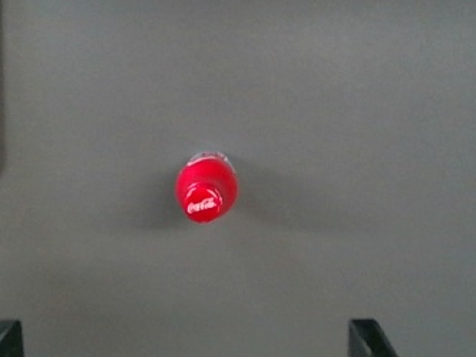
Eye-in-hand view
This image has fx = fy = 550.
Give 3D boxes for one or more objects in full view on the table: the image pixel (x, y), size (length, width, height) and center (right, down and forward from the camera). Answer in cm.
- red Coca-Cola bottle: [207, 188]; [4.5, 4.4, 15.4]; [-2.6, 0.1, 49.1] cm

